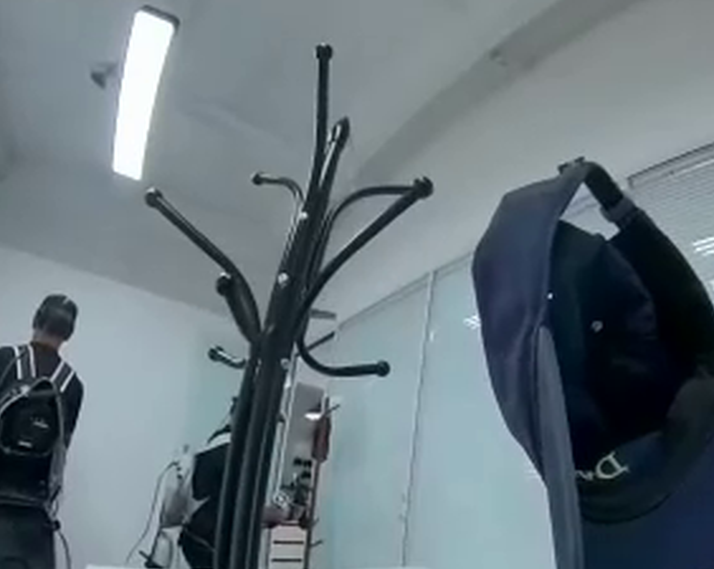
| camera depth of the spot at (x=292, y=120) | 276.8 cm |
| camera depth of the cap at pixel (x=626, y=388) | 17.7 cm |
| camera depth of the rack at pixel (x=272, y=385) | 41.8 cm |
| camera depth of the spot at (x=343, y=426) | 239.2 cm |
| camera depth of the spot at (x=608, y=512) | 13.9 cm |
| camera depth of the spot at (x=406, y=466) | 172.4 cm |
